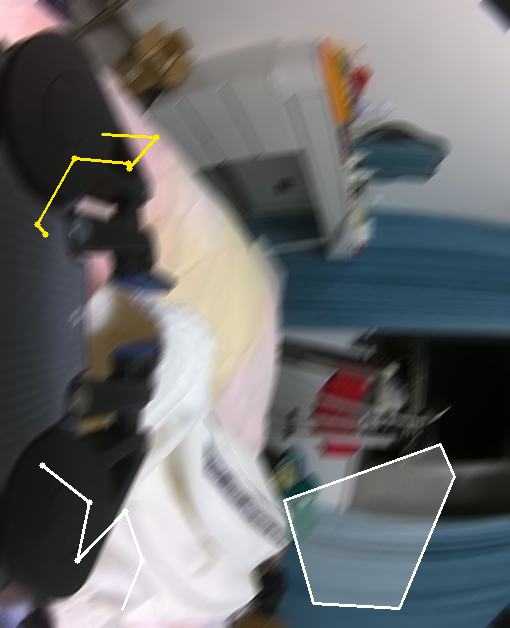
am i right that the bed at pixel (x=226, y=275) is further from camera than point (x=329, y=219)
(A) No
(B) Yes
(A) No
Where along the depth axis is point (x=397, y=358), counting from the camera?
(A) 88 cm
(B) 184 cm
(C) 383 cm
(B) 184 cm
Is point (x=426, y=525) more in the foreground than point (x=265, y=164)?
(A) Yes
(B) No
(A) Yes
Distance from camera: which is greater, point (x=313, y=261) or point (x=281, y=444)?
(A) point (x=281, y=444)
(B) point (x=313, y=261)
(B) point (x=313, y=261)
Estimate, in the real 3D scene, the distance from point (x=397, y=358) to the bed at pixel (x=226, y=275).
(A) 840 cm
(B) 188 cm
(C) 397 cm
(B) 188 cm
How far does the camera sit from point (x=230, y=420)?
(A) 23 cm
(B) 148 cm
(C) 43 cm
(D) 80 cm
(C) 43 cm
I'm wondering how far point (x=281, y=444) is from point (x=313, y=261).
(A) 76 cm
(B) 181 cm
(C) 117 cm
(C) 117 cm
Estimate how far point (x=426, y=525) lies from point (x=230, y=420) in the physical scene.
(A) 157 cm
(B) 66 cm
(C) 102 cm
(A) 157 cm
